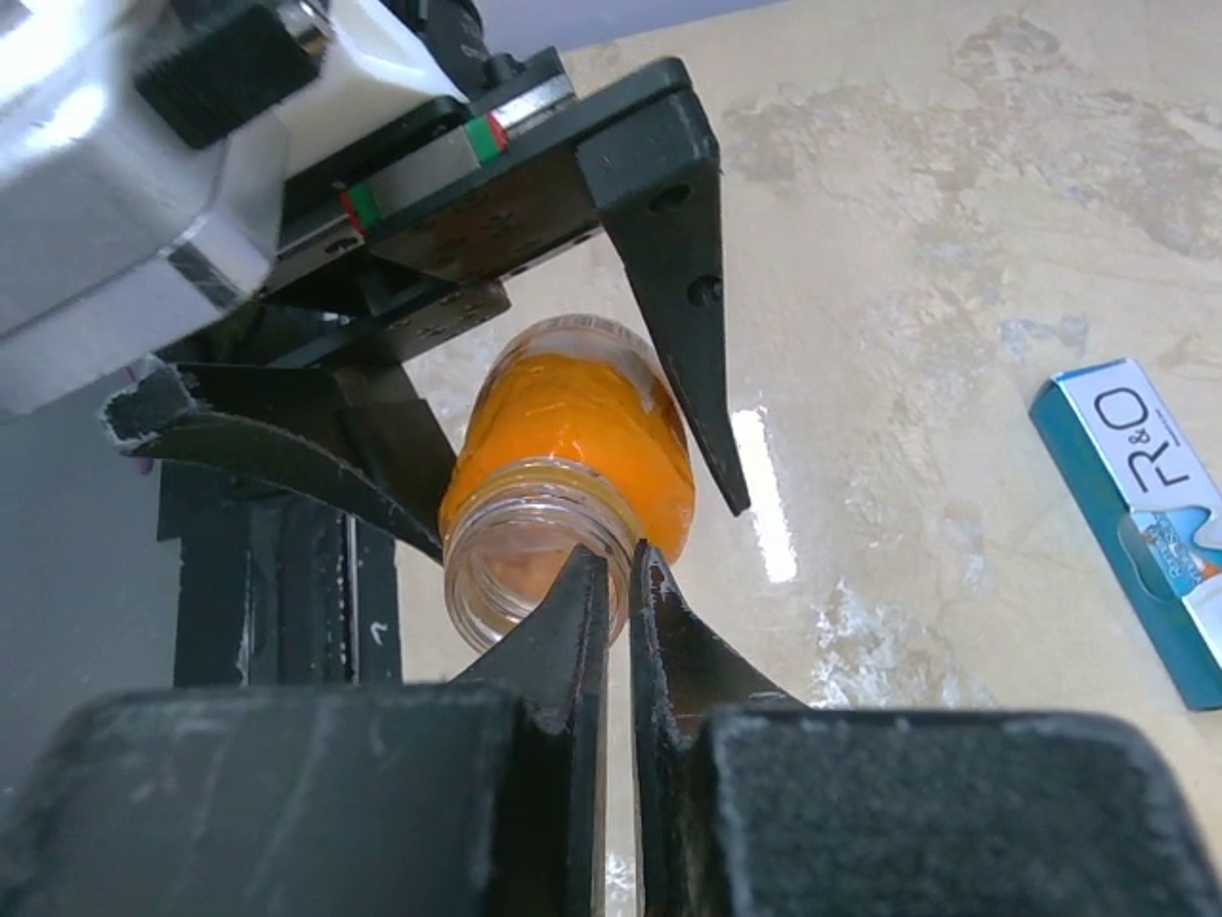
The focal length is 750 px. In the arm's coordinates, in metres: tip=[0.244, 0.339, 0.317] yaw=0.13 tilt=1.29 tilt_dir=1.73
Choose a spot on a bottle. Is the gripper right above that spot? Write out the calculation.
Bottle: pixel (575, 459)
Spot straight below the gripper: (682, 711)
Gap right in the image ≈ -0.009 m
Gap up in the image ≈ 0.021 m
Image right, in the arm's axes = (cos(yaw), sin(yaw)) = (cos(0.13), sin(0.13)) = (0.992, 0.130)
Image up, in the arm's axes = (-sin(yaw), cos(yaw)) = (-0.130, 0.992)
Move = gap right · image right + gap up · image up = -0.009 · (0.992, 0.130) + 0.021 · (-0.130, 0.992) = (-0.012, 0.020) m
Target = tip + move = (0.244, 0.339) + (-0.012, 0.020) = (0.232, 0.359) m
Length of the move = √((-0.012)² + 0.020²) = 0.023 m
Lined up (within 0.02 m)? 0.023 ≥ 0.02, so no
